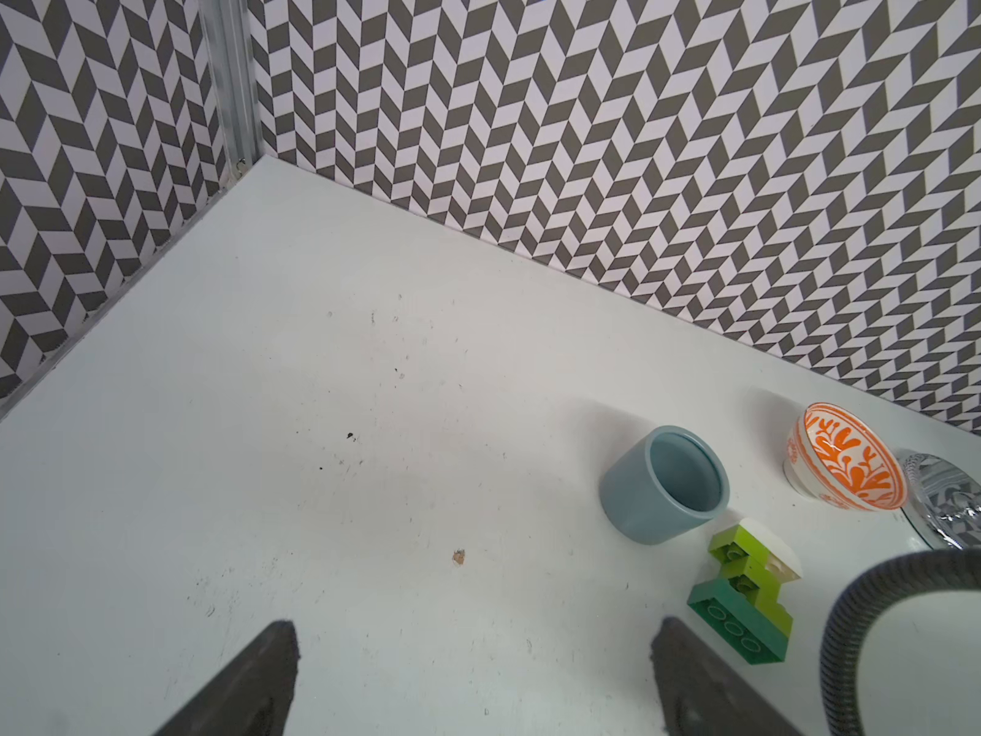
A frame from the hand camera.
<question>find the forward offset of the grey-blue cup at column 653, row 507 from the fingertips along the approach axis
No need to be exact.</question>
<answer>0.19 m in the pointing direction.</answer>
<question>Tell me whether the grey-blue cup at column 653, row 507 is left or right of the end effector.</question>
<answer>Hmm, right.</answer>
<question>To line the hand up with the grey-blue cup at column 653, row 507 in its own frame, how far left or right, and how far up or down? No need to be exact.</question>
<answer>It's 0.15 m right and 0.13 m down in the gripper's frame.</answer>
